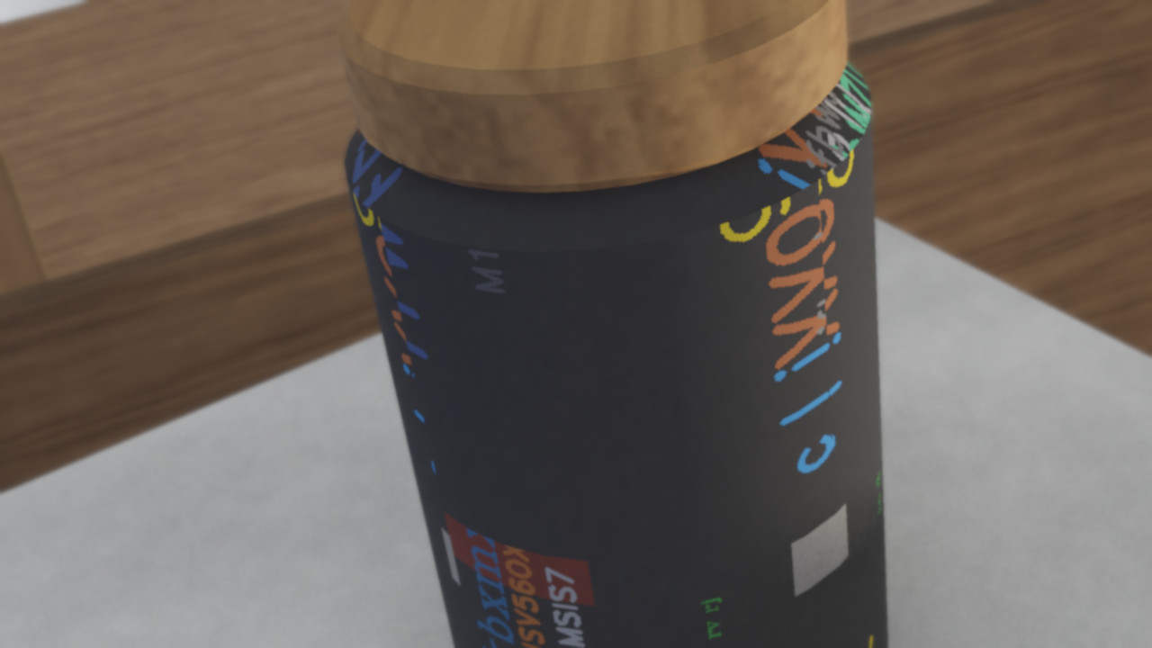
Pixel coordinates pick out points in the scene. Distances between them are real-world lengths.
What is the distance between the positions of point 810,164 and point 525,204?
1.33 inches

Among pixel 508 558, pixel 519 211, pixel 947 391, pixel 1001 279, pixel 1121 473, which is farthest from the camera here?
pixel 1001 279

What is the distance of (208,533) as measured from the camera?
0.988 feet

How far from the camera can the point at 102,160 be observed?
3.585 metres

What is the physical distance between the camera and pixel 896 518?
279mm

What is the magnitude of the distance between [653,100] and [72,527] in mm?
186

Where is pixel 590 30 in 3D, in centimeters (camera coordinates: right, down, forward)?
(0.2, -3.3, 17.7)

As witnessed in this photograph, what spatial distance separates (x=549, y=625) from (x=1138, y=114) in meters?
0.805

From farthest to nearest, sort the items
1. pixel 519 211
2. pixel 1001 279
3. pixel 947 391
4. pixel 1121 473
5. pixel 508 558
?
pixel 1001 279 → pixel 947 391 → pixel 1121 473 → pixel 508 558 → pixel 519 211

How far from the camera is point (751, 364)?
188 millimetres

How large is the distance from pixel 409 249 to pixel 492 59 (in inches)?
1.04

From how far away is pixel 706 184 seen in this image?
178 mm

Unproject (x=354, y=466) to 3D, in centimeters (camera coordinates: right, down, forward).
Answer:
(-4.4, 2.8, 31.3)

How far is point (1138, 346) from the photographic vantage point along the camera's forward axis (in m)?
1.015

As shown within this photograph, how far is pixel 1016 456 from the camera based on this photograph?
0.289m

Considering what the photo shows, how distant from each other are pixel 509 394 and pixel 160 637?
119 millimetres

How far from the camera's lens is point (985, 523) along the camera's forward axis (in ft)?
0.902

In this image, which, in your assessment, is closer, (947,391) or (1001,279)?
(947,391)

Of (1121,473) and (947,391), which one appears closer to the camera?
(1121,473)

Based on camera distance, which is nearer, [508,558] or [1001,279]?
[508,558]

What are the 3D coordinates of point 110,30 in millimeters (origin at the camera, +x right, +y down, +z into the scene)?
(-1283, -809, 4334)

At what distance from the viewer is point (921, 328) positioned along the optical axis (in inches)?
12.95

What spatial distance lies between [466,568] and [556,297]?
0.053m
